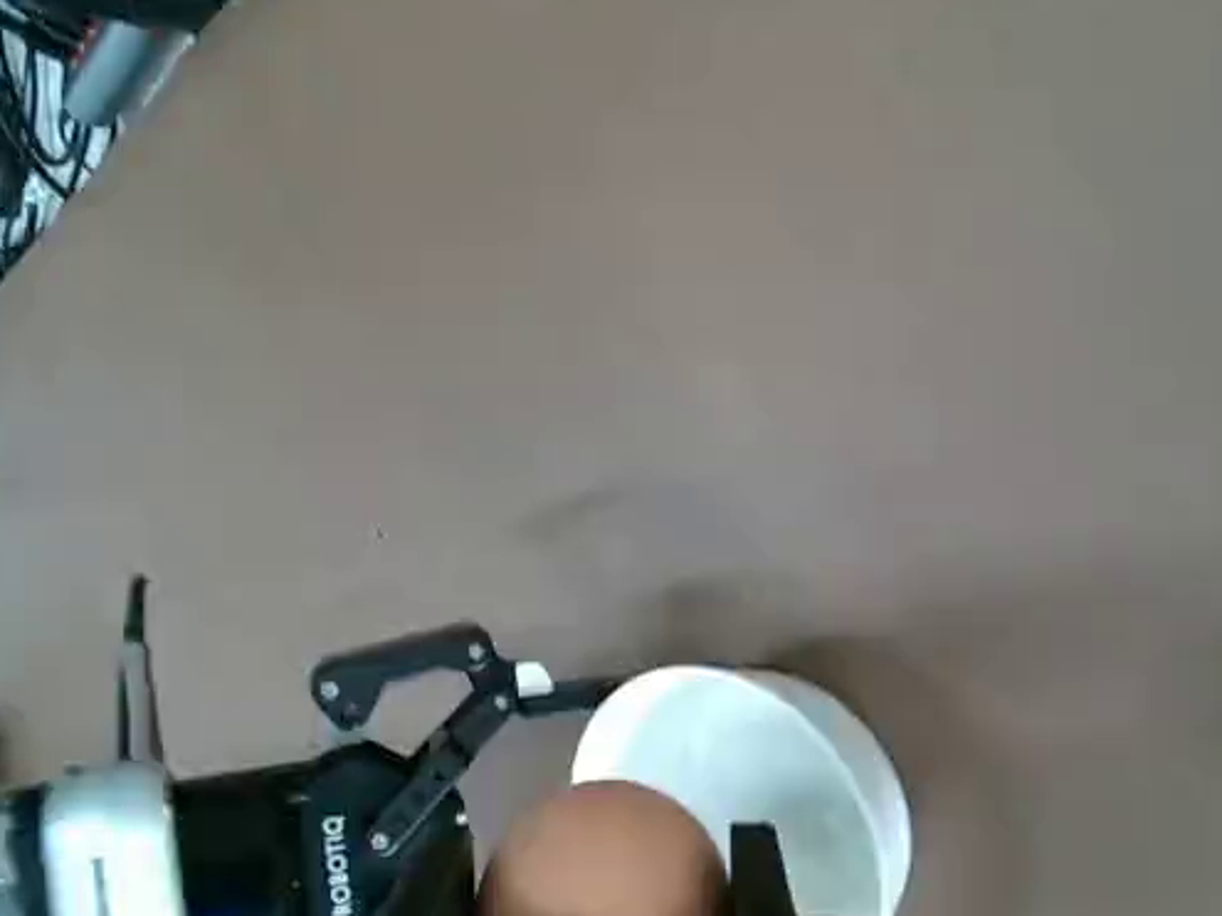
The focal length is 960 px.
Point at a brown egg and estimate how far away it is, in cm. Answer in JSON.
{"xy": [603, 887], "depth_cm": 14.7}
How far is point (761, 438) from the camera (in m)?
0.32
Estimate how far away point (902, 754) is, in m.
0.30
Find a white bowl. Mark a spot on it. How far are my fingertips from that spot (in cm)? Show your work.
Where the fingertips would meet: at (607, 862), depth ~ 15.6 cm
White bowl: at (746, 746), depth ~ 29.1 cm
Forward = object depth - fingertip depth = 29.1 - 15.6 = 13.5 cm
Right of the fingertips ~ 3.5 cm
Down from the fingertips ~ 1.2 cm
Straight-line distance = sqrt(forward**2 + right**2 + down**2) = sqrt(13.5**2 + 3.5**2 + 1.2**2) = 14.0 cm
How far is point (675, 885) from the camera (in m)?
0.15
